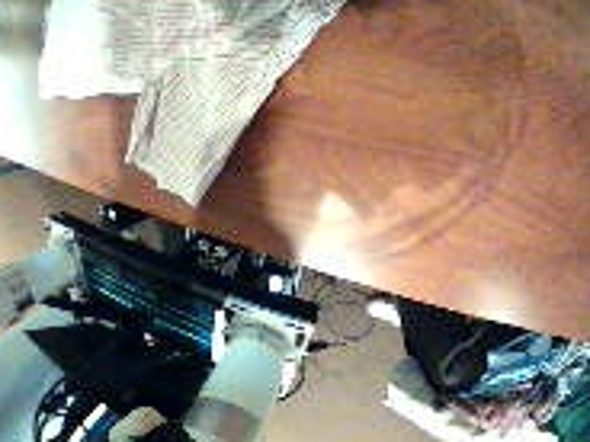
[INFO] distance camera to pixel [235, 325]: 32.6 centimeters
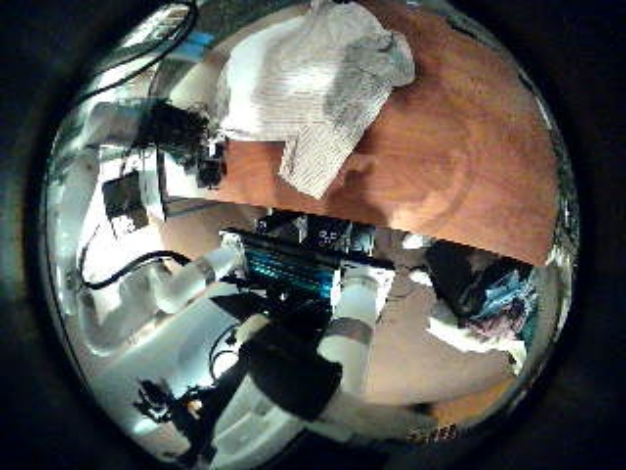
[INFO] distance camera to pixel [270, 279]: 48.9 centimeters
